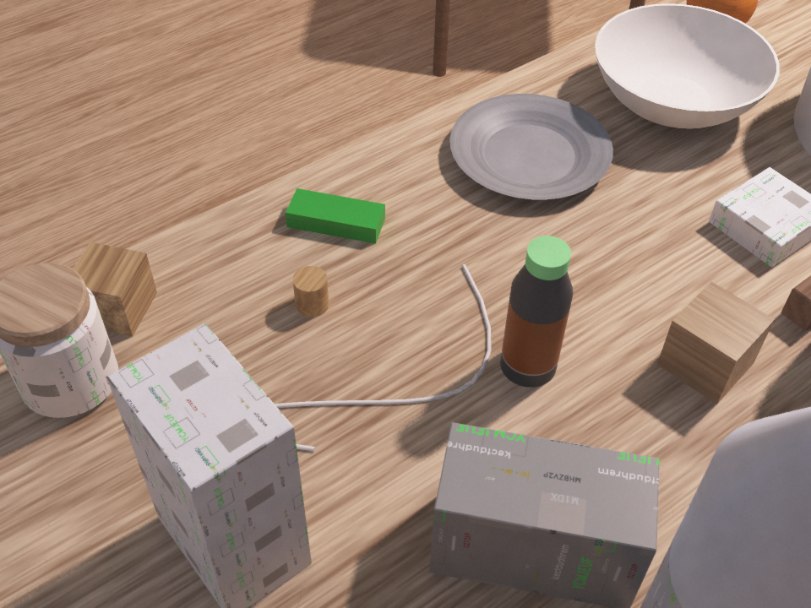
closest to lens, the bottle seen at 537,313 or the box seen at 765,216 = the bottle
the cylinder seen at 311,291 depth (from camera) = 76.4 centimeters
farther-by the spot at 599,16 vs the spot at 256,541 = 162.5 centimeters
